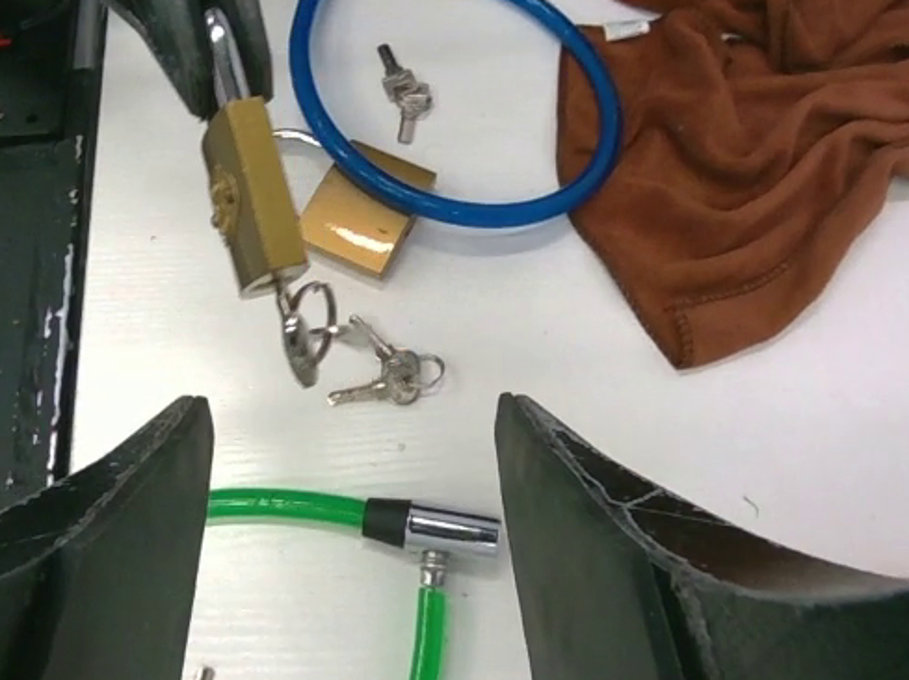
Along the gripper's pointing direction, the brass padlock located at (251,214) lies ahead of the fingertips by 0.023 m.
To grasp the brass padlock located at (251,214), the jaws have to slide left.
